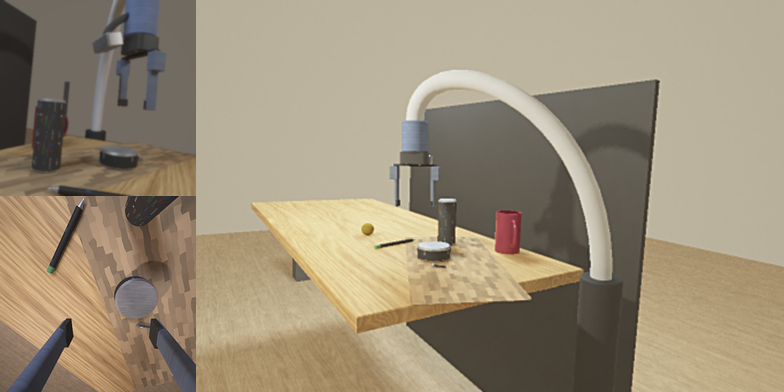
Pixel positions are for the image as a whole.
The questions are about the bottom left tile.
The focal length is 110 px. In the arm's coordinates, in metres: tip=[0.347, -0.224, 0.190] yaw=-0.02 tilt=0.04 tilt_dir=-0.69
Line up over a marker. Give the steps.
Marker: at (66, 237)
Going straight down, the gripper lands at: (108, 292)
Gap right in the image ≈ -0.076 m
Gap up in the image ≈ 0.110 m
Image right, in the arm's axes = (cos(yaw), sin(yaw)) = (cos(-0.02), sin(-0.02)) = (1.000, -0.020)
Image up, in the arm's axes = (-sin(yaw), cos(yaw)) = (0.020, 1.000)
Move = gap right · image right + gap up · image up = -0.076 · (1.000, -0.020) + 0.110 · (0.020, 1.000) = (-0.074, 0.112) m
New position = tip + move = (0.347, -0.224) + (-0.074, 0.112) = (0.273, -0.112) m
Distance to move = √((-0.074)² + 0.112²) = 0.134 m
Lined up before moving (within 0.02 m)? 0.134 ≥ 0.02, so no
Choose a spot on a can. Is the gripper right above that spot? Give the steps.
Can: at (135, 297)
Going straight down, the gripper lands at: (108, 292)
Gap right in the image ≈ 0.051 m
Gap up in the image ≈ 0.000 m
Image right, in the arm's axes = (cos(yaw), sin(yaw)) = (cos(-0.02), sin(-0.02)) = (1.000, -0.020)
Image up, in the arm's axes = (-sin(yaw), cos(yaw)) = (0.020, 1.000)
Move = gap right · image right + gap up · image up = 0.051 · (1.000, -0.020) + 0.000 · (0.020, 1.000) = (0.051, -0.001) m
New position = tip + move = (0.347, -0.224) + (0.051, -0.001) = (0.398, -0.225) m
Distance to move = √(0.051² + (-0.001)²) = 0.051 m
Lined up (within 0.02 m)? 0.051 ≥ 0.02, so no
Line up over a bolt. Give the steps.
Bolt: at (139, 325)
Going straight down, the gripper lands at: (108, 292)
Gap right in the image ≈ 0.072 m
Gap up in the image ≈ -0.081 m
Image right, in the arm's axes = (cos(yaw), sin(yaw)) = (cos(-0.02), sin(-0.02)) = (1.000, -0.020)
Image up, in the arm's axes = (-sin(yaw), cos(yaw)) = (0.020, 1.000)
Move = gap right · image right + gap up · image up = 0.072 · (1.000, -0.020) + (-0.081) · (0.020, 1.000) = (0.070, -0.082) m
New position = tip + move = (0.347, -0.224) + (0.070, -0.082) = (0.417, -0.306) m
Distance to move = √(0.070² + (-0.082)²) = 0.108 m
Lined up before moving (within 0.02 m)? 0.108 ≥ 0.02, so no
